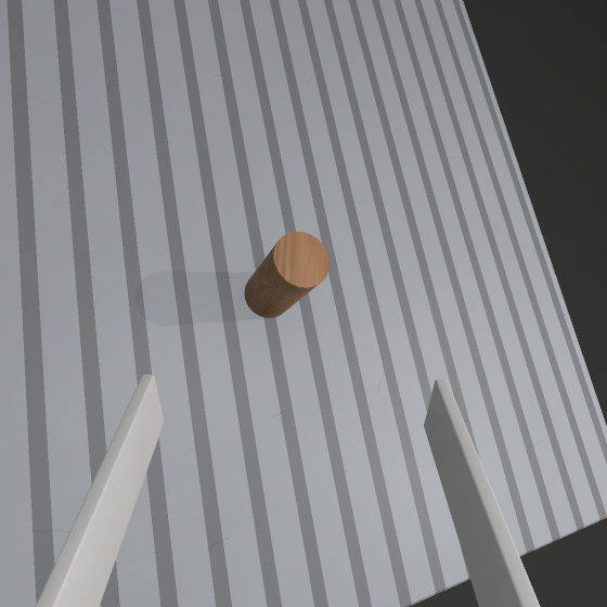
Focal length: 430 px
distance to the surface at (552, 362) minus distance to the surface at (297, 531): 10.5 cm
the cylinder seen at (286, 274) observed depth: 21.2 cm
closer to camera (the surface at (72, 405) vs the surface at (383, 389)): the surface at (72, 405)
the surface at (536, 236) distance to camera: 38.0 cm
